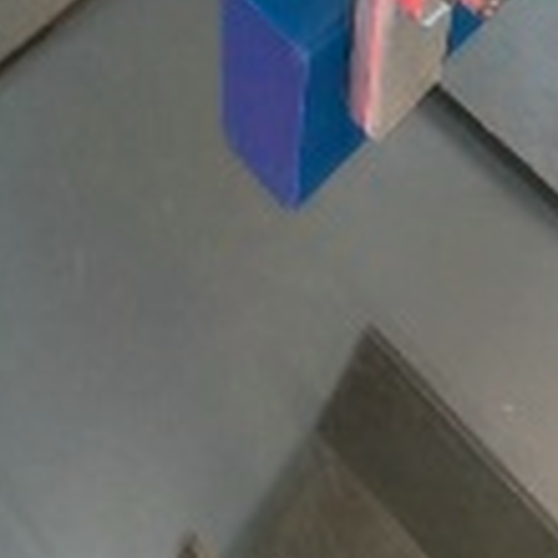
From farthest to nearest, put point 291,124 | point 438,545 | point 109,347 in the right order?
1. point 109,347
2. point 438,545
3. point 291,124

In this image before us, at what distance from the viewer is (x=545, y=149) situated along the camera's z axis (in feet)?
1.25

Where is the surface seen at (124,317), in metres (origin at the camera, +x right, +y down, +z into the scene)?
(-0.067, 0.012, 0.349)

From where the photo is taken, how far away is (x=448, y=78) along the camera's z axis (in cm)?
39.9

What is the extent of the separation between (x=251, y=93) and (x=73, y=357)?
22.1cm

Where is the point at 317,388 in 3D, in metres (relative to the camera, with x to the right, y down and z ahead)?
(0.016, 0.034, 0.344)

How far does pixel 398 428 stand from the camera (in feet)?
1.02

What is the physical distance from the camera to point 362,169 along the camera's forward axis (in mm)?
389

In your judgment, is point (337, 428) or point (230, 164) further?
point (230, 164)

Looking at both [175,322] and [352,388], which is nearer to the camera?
[352,388]

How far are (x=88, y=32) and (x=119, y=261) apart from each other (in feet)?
0.35

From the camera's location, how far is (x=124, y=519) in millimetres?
316

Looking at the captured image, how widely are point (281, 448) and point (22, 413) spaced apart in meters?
0.11

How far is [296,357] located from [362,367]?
41 millimetres

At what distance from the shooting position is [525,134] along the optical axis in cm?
38.5

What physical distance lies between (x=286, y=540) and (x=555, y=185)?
184mm

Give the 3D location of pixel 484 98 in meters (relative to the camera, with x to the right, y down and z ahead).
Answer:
(0.103, -0.068, 0.392)

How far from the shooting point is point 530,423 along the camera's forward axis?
34.6cm

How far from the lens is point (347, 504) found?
318 mm

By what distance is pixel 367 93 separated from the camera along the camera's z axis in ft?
0.41

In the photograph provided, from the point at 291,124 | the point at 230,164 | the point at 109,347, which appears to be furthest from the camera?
the point at 230,164

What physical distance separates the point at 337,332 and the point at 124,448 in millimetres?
99
